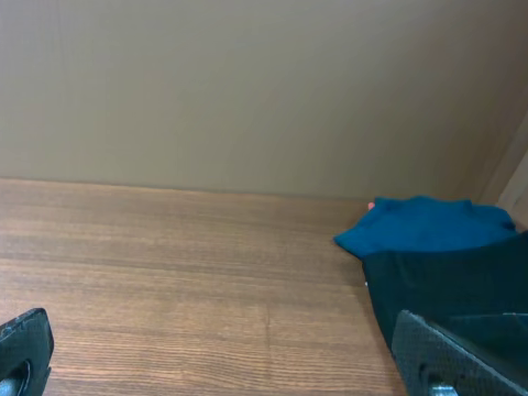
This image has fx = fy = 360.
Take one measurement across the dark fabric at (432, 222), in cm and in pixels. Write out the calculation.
Actual size: about 24.2 cm
Opposite edges: (348, 229), (509, 217)
Apparent size = sqrt((509 - 348)^2 + (229 - 217)^2) = 161 px
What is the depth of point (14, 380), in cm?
8.1
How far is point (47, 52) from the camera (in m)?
0.515
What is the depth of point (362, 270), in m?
0.450
